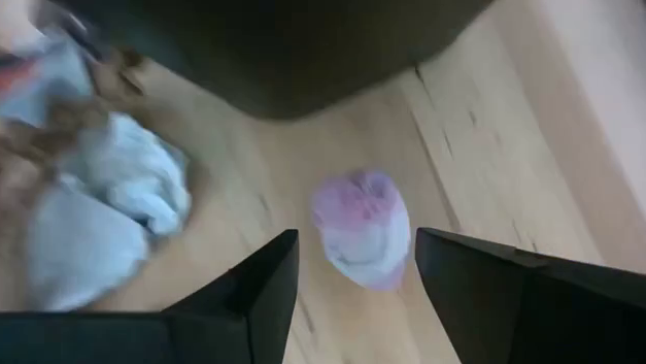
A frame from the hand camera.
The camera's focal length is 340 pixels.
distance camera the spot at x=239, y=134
172 millimetres
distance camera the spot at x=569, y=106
170 millimetres
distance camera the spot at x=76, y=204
160 millimetres
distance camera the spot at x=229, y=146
172 millimetres
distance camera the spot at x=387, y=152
169 millimetres
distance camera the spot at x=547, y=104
170 millimetres
